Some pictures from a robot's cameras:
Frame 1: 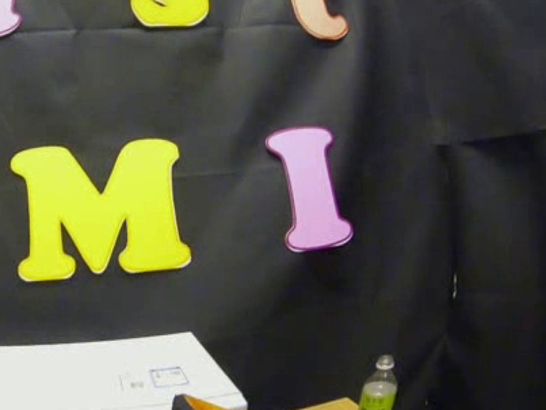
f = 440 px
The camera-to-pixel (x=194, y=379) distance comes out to 492 mm.
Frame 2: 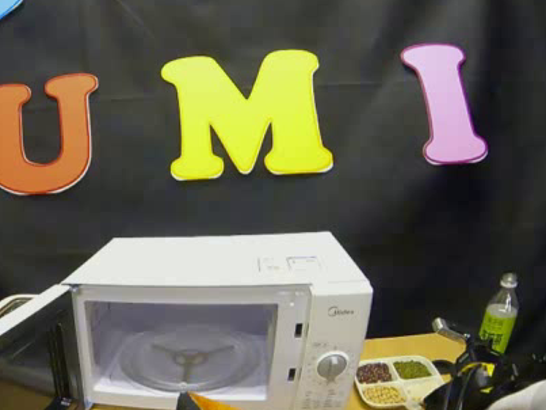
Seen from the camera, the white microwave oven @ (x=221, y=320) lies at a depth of 683 mm.
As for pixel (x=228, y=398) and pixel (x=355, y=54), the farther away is pixel (x=355, y=54).
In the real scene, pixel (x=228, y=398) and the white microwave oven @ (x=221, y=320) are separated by 156 mm, point to point.
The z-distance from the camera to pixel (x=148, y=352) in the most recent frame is 636 mm.
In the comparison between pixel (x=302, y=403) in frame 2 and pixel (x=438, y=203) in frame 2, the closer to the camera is pixel (x=302, y=403) in frame 2.
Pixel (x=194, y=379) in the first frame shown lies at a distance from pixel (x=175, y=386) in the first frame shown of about 29 mm.
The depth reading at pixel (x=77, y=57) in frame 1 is 777 mm.
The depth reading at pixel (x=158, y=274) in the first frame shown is 808 mm.
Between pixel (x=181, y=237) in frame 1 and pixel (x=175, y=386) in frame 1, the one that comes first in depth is pixel (x=175, y=386) in frame 1.
